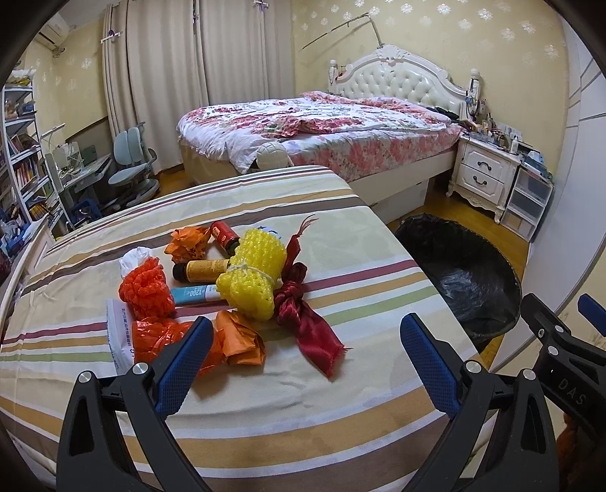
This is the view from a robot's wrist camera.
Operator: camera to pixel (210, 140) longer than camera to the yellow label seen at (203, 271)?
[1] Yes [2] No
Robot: 1
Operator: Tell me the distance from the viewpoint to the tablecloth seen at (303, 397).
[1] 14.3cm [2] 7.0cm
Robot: 1
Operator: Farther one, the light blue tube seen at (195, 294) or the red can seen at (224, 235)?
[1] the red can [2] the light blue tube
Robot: 1
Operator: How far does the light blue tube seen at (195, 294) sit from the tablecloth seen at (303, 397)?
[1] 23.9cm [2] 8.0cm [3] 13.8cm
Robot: 3
